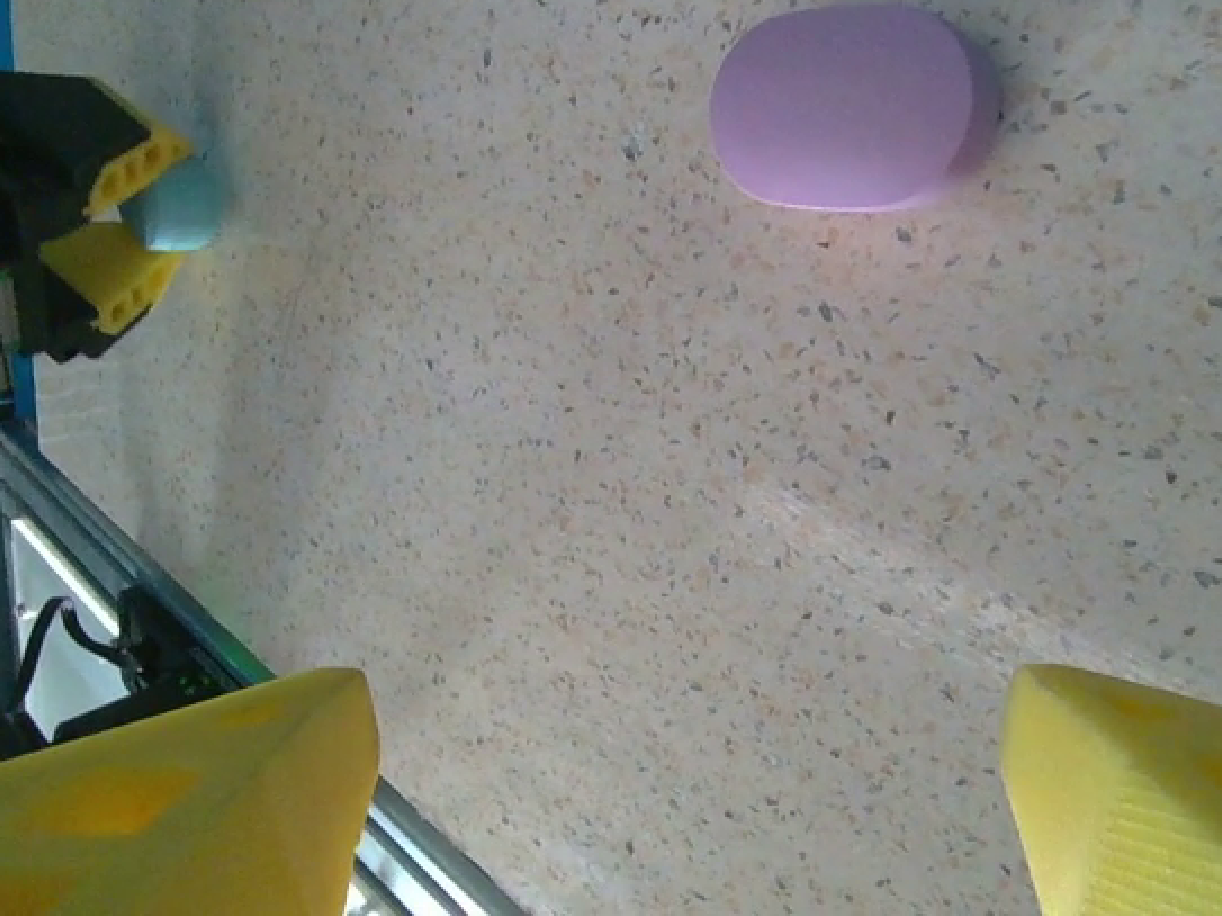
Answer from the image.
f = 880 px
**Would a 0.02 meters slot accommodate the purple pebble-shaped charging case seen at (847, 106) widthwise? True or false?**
False

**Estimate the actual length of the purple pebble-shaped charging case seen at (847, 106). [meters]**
0.059

